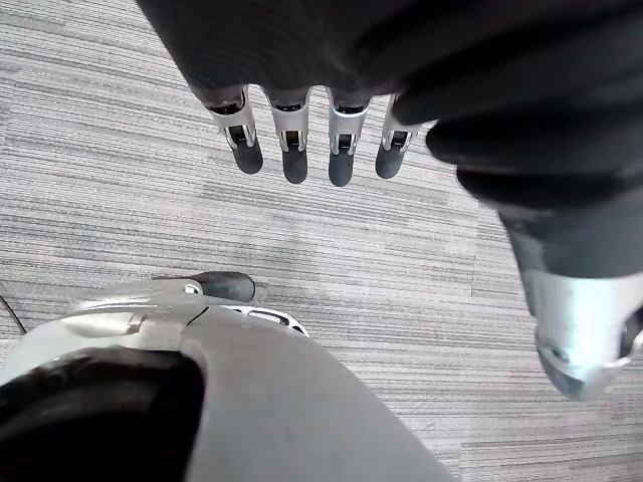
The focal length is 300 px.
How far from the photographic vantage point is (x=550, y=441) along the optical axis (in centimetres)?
75.6

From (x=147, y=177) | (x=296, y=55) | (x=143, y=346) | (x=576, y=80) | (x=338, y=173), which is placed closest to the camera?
(x=576, y=80)

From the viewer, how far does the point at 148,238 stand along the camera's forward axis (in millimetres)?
531

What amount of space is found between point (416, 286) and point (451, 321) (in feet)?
0.39

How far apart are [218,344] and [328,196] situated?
19.96 inches

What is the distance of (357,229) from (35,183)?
0.55 m

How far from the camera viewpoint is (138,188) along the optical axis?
527 millimetres

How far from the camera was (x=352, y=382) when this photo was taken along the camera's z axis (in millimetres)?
123

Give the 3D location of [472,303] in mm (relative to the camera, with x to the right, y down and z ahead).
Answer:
(325, 123, 697)

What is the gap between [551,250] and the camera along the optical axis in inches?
2.87

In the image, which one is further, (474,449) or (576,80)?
(474,449)

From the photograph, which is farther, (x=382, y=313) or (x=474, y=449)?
(x=474, y=449)

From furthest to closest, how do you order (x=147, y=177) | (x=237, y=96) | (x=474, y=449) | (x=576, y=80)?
(x=474, y=449) > (x=147, y=177) > (x=237, y=96) > (x=576, y=80)

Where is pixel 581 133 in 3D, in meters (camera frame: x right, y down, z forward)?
(0.044, -0.021, 0.054)

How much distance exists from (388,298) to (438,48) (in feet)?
2.00

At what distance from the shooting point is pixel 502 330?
72.1 cm

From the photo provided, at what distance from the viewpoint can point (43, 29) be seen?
19.46 inches

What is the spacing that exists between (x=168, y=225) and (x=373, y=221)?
38.8 centimetres

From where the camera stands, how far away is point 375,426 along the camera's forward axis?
4.03 inches

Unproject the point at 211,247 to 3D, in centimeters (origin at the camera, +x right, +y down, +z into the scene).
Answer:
(-21.6, -0.4, 55.5)

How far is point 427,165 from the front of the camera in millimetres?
667

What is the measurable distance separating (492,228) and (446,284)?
0.18 m

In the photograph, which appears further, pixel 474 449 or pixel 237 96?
pixel 474 449
